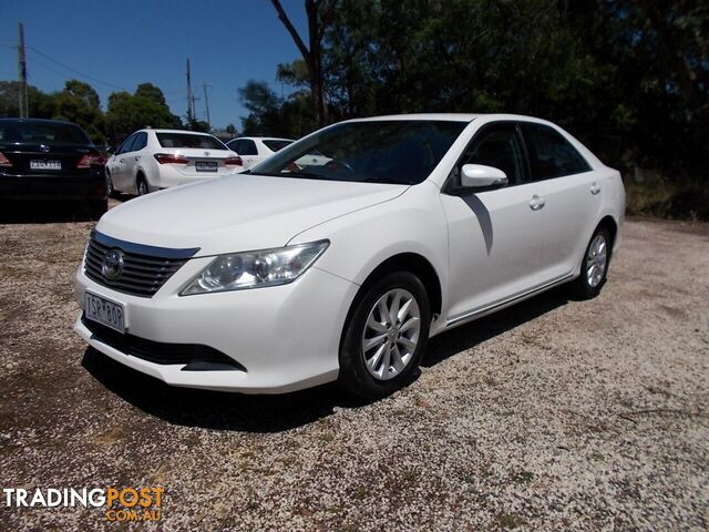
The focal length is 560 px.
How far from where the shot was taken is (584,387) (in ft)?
10.5

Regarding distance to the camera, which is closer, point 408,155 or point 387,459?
point 387,459

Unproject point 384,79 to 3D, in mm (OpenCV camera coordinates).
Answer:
(1235, -7567, 22688)

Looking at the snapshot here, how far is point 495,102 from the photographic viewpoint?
59.9 ft

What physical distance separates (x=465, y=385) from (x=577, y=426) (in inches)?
24.8

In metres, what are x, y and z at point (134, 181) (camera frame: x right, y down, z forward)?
(-3.81, -1.47, 9.70)

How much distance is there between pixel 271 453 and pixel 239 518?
0.41 meters

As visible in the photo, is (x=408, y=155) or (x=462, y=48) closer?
(x=408, y=155)

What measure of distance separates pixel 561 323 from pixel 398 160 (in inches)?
76.5

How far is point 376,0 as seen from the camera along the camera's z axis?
21109mm

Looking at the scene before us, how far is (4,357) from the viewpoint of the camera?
333 centimetres

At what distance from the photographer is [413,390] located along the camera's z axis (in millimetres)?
3061

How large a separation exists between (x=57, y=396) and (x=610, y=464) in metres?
2.70

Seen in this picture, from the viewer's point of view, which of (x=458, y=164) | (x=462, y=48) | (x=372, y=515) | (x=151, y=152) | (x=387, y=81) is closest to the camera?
(x=372, y=515)

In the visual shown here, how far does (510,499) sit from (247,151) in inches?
441

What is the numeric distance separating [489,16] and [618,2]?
17.4ft

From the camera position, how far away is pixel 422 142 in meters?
3.47

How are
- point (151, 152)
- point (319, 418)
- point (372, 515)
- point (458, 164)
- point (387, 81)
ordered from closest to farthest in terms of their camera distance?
point (372, 515)
point (319, 418)
point (458, 164)
point (151, 152)
point (387, 81)

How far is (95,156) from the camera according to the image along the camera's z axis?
7.76m

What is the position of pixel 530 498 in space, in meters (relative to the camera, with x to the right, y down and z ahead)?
(0.69, 0.91, 2.20)

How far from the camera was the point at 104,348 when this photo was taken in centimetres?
271

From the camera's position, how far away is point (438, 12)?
62.4 feet
